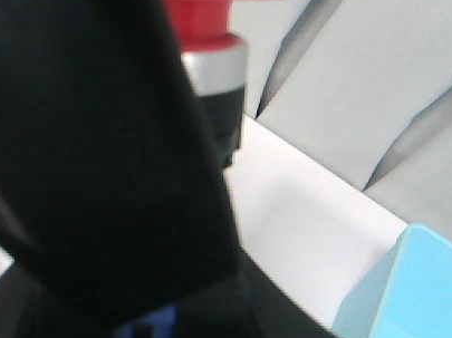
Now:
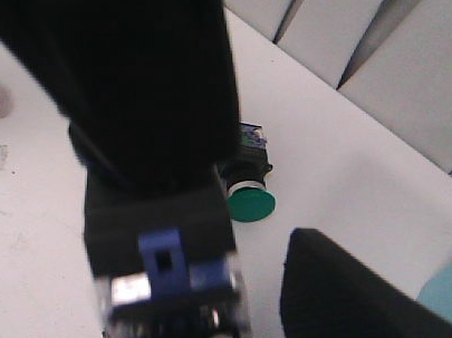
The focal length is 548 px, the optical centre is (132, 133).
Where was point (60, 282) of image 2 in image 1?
out of view
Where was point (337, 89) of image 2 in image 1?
[255, 119]
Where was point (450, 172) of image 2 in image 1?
[362, 189]
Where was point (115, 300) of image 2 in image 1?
moved
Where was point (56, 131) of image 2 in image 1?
out of view
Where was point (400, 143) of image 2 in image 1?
[315, 165]
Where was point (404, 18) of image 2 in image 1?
[304, 52]
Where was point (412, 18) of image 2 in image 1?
[311, 52]
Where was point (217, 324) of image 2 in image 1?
moved
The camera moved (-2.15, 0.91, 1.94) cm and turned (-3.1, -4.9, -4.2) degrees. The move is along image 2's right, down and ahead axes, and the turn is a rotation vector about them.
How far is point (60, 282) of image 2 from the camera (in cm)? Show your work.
In image 1: out of view, so can't triangulate
Depth by eye ≈ 36.2 cm
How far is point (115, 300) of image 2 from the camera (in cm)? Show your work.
In image 1: it moved, so can't triangulate
Depth by eye ≈ 14.3 cm
